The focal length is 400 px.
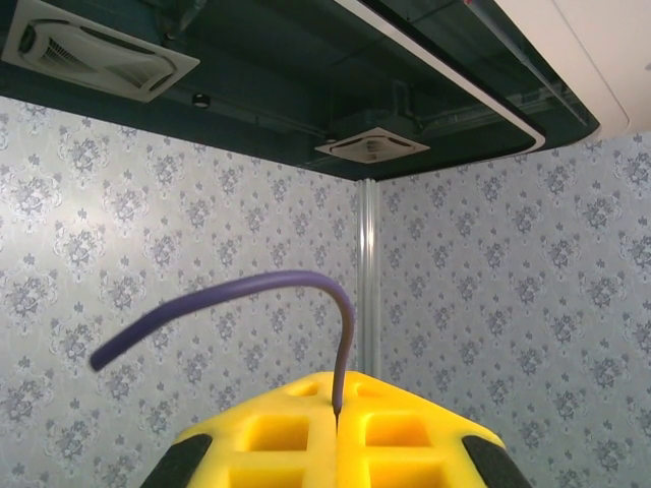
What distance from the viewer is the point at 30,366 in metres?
0.501

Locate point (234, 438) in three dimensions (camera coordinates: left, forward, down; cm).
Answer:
(1.5, 6.3, 3.1)

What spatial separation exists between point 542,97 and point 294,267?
334.8 cm

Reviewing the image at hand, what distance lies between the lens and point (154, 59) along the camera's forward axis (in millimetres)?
2505

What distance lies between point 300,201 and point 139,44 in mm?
2177

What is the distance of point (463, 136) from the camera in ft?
12.307

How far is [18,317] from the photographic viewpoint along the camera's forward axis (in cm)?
49.5

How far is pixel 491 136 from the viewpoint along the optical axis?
3632 millimetres

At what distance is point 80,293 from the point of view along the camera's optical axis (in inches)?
21.44

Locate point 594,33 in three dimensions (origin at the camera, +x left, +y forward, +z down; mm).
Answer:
(-1425, 2130, -1142)

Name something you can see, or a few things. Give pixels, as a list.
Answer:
- purple cable (254,287)

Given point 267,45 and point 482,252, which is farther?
point 267,45

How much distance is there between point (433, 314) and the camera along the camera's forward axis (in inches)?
33.57

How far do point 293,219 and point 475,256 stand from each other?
1.229ft

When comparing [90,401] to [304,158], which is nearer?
[90,401]

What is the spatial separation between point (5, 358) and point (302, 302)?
48.8 cm

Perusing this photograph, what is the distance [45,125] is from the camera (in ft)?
1.718
